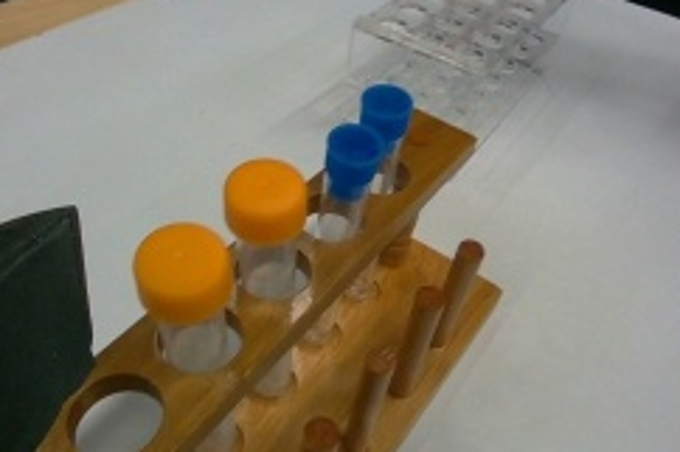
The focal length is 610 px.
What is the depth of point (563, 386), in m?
0.262
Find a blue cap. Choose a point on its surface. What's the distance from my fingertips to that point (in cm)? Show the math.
Where the fingertips would meet: at (380, 249), depth ≈ 11.4 cm
Blue cap: at (355, 153), depth ≈ 17.6 cm
Forward = object depth − fingertip depth = 17.6 − 11.4 = 6.2 cm
Right of the fingertips ≈ -0.2 cm
Down from the fingertips ≈ -2.3 cm
Straight-line distance = √(forward² + right² + down²) = √(6.2² + (-0.2)² + (-2.3)²) = 6.6 cm
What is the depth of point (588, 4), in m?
0.545
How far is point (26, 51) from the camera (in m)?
0.412
